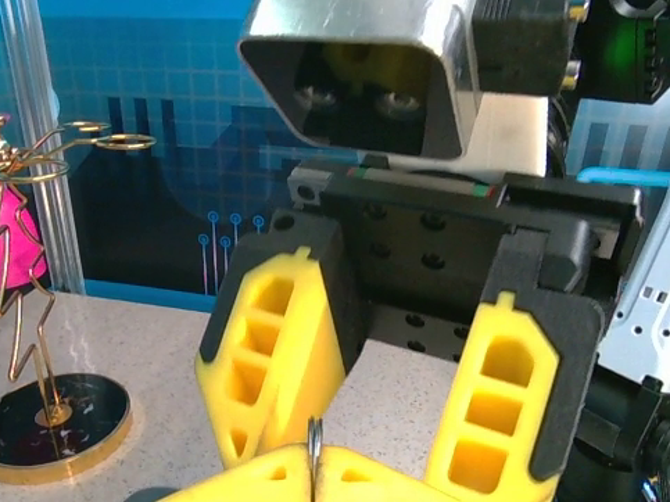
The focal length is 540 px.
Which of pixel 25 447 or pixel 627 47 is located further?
pixel 25 447

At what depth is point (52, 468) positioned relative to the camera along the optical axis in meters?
0.480

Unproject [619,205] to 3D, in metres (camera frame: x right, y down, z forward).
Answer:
(0.068, -0.011, 0.133)

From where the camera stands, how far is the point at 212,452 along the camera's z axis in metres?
0.532

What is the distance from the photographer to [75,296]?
836 millimetres

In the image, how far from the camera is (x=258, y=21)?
9.7cm

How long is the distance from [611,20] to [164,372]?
598 mm

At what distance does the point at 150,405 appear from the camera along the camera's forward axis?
0.594 metres

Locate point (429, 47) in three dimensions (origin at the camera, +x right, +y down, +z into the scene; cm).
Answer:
(1.4, -3.1, 8.4)

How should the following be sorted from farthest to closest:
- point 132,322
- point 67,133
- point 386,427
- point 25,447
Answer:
1. point 67,133
2. point 132,322
3. point 386,427
4. point 25,447

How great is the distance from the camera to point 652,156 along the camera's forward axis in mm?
681

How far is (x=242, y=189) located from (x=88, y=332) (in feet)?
0.983

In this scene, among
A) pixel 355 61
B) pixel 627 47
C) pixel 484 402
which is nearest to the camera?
pixel 355 61

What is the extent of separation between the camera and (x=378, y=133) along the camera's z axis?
4.28 inches

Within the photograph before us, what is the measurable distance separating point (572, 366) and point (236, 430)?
7.6 cm

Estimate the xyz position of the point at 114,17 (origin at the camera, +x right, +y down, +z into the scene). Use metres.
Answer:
(-0.306, -0.324, 0.746)

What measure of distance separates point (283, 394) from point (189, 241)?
29.68 inches

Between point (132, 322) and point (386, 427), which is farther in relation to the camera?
point (132, 322)

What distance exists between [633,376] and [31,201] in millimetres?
840

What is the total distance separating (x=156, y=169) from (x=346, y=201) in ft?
2.400

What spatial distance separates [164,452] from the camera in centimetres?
52.8

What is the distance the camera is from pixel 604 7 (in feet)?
0.655

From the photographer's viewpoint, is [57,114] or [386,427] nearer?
[386,427]
